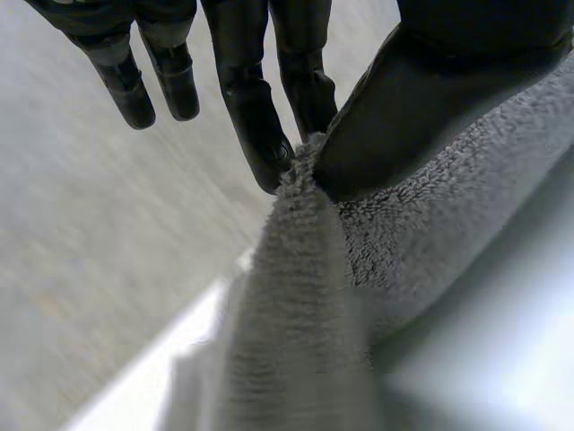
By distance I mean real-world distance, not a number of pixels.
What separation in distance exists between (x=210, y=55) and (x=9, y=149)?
0.367 metres

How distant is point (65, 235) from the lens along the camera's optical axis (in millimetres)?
536

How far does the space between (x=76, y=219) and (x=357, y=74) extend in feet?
2.174

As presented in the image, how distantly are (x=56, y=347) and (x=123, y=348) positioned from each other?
0.092 meters

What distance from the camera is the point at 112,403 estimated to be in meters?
0.477

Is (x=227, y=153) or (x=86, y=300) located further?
(x=227, y=153)

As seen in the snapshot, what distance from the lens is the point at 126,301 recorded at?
56.6 cm

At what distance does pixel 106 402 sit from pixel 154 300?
0.158m

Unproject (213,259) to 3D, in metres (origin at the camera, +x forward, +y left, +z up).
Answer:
(0.635, 0.135, -0.075)

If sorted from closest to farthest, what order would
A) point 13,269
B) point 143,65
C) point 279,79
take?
point 13,269 < point 143,65 < point 279,79

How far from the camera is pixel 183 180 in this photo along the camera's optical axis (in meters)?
0.623

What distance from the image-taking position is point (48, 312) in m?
0.518

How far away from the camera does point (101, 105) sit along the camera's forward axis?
57.2 centimetres

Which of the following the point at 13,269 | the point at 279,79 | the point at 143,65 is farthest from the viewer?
the point at 279,79

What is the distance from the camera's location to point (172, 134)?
0.621m

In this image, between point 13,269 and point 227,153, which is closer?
point 13,269

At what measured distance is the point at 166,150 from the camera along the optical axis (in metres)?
0.614

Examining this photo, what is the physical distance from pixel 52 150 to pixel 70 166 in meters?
0.034

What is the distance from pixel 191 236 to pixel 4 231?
266 millimetres

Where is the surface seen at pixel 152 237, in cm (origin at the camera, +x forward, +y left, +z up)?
(59.2, 22.7, -3.2)

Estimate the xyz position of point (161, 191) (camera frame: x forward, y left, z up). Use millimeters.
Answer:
(605, 217, 46)

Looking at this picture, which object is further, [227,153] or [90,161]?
[227,153]

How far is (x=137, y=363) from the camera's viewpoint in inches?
21.77
